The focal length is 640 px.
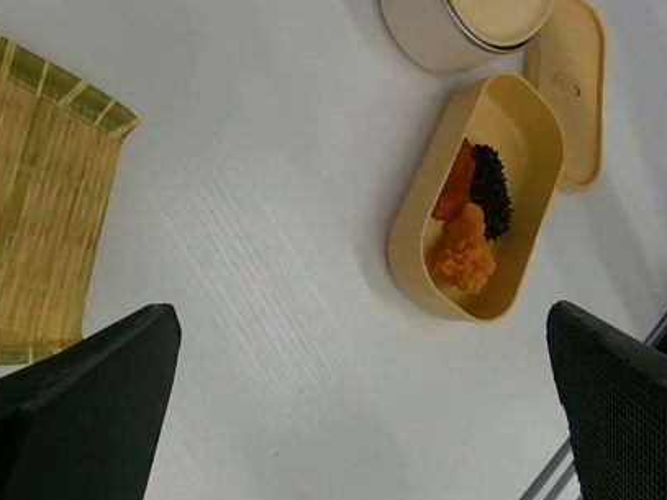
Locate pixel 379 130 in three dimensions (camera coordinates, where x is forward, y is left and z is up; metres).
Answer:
(0.456, -0.033, 0.086)

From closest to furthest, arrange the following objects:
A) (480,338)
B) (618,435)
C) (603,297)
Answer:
(618,435), (480,338), (603,297)

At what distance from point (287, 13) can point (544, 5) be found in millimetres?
189

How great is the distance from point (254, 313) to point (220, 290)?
1.05 inches

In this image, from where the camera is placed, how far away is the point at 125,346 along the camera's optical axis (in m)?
0.12

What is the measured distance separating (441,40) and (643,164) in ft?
1.06

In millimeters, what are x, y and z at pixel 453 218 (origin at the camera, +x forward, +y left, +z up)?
(472, -89, 23)

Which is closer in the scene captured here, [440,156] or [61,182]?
[61,182]

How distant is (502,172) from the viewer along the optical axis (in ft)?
1.61

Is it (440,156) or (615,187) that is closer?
(440,156)

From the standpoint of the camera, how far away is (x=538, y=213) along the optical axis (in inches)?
19.31

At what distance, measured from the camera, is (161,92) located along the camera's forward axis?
0.37 metres

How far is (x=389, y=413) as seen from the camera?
0.44 metres

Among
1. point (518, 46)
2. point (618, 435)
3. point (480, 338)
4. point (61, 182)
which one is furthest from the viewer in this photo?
point (480, 338)

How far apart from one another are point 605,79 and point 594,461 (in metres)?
0.58

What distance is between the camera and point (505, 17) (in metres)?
0.44

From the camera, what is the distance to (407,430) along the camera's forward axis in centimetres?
45.3

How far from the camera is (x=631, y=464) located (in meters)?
0.10

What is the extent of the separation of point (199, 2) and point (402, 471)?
0.34 metres

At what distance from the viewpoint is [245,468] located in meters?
0.38

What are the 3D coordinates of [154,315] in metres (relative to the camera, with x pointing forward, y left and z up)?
(0.139, 0.038, -0.014)

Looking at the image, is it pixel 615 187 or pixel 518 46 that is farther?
pixel 615 187

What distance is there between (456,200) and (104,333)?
37.4cm
